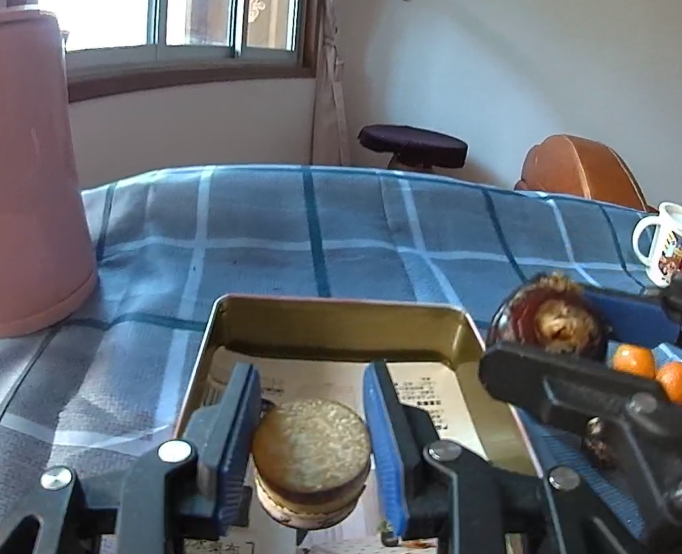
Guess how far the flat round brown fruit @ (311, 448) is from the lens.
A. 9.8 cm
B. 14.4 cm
A. 9.8 cm

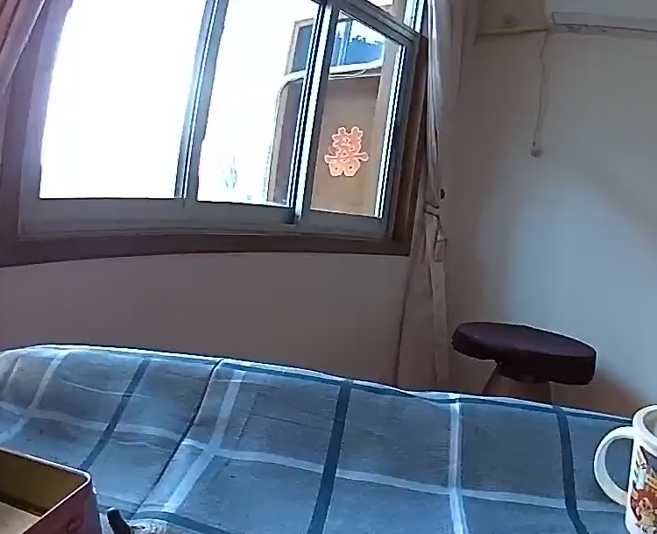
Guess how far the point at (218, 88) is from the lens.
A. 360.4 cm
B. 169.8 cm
B. 169.8 cm

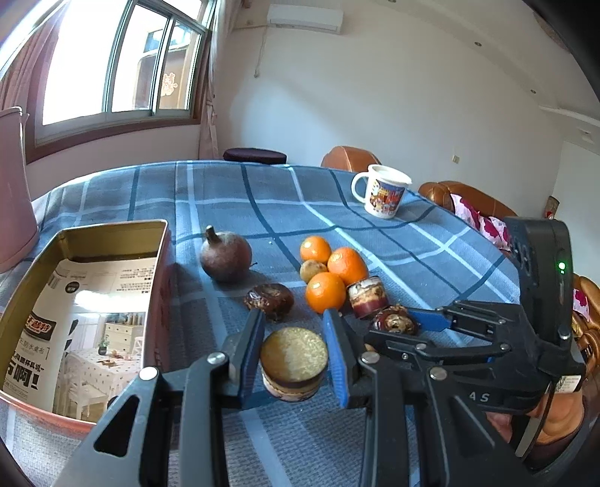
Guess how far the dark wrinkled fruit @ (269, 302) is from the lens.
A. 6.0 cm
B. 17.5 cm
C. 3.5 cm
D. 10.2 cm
B. 17.5 cm

